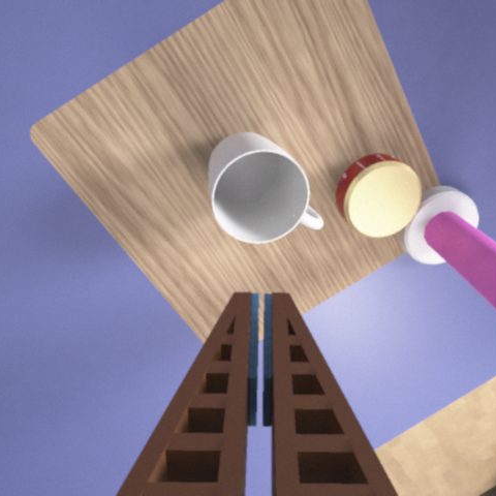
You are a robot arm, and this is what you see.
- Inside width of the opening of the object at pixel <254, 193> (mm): 82
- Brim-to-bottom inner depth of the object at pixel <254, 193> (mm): 83
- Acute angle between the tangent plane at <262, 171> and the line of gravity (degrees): 90
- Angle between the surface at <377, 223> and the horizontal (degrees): 0
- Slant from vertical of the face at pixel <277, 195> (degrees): 6
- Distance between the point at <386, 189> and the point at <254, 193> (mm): 134
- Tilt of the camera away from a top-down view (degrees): 28
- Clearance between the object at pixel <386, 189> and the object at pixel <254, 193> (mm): 32
